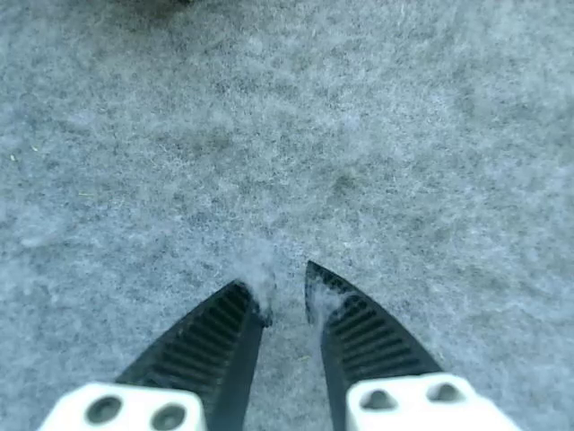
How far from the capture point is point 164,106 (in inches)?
5.52

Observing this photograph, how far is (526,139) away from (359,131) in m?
0.055

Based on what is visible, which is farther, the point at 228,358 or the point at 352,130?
the point at 352,130

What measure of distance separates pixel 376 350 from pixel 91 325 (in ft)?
0.316

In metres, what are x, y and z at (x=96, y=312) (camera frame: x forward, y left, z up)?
(0.136, 0.064, -0.033)

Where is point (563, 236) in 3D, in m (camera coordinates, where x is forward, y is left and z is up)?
(0.131, -0.089, -0.007)

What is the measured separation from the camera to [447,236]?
132 millimetres

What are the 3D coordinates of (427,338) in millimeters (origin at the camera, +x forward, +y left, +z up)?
(130, -45, -40)

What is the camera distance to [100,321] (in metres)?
0.135

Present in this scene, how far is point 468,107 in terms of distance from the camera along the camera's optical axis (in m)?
0.135

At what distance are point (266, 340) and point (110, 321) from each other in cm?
5.2

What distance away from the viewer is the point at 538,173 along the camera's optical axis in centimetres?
13.2

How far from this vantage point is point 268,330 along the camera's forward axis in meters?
0.133

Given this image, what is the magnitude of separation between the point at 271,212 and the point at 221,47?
60mm

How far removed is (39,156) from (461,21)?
15.2cm

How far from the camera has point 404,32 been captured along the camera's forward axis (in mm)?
138

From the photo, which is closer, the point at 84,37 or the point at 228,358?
the point at 228,358

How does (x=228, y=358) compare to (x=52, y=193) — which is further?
(x=52, y=193)

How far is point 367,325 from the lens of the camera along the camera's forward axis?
99 mm

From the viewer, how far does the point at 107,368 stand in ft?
0.440

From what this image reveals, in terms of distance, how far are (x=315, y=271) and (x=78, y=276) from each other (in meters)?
0.080
